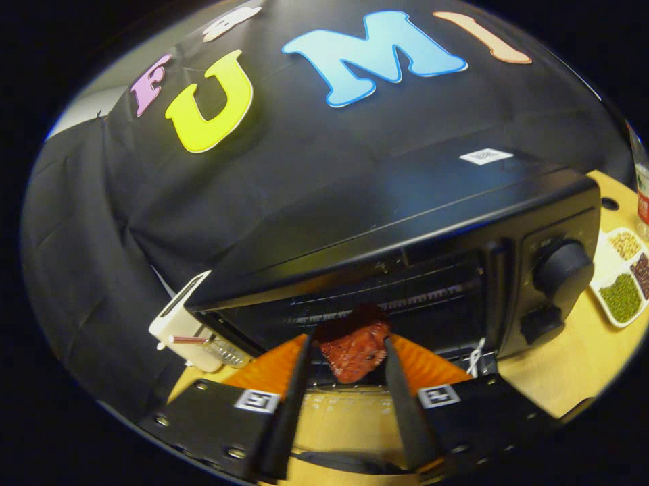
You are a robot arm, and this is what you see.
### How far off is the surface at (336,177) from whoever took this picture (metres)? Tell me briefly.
0.396 m.

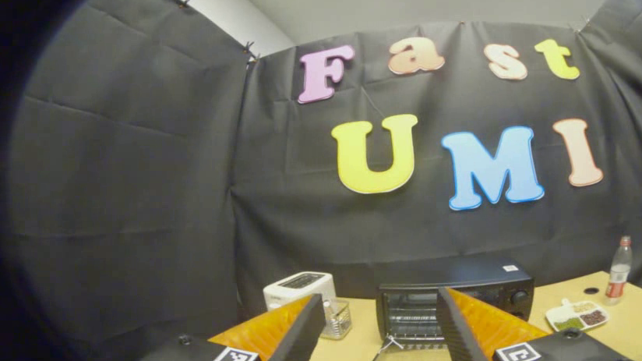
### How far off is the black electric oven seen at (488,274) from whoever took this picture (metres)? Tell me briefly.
0.443 m.

